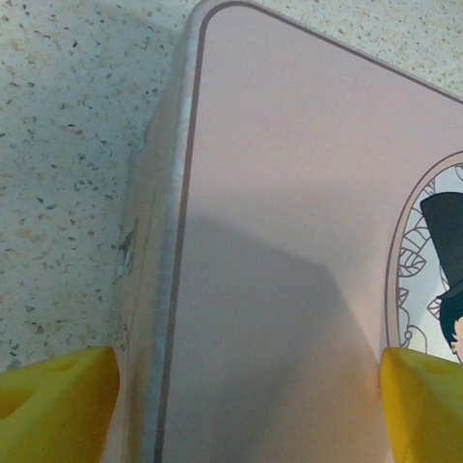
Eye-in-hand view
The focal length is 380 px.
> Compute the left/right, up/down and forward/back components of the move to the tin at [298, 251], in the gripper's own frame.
It's 13 millimeters to the right, 27 millimeters up and 11 millimeters forward in the gripper's frame.
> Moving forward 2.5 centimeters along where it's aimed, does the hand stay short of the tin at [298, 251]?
No.
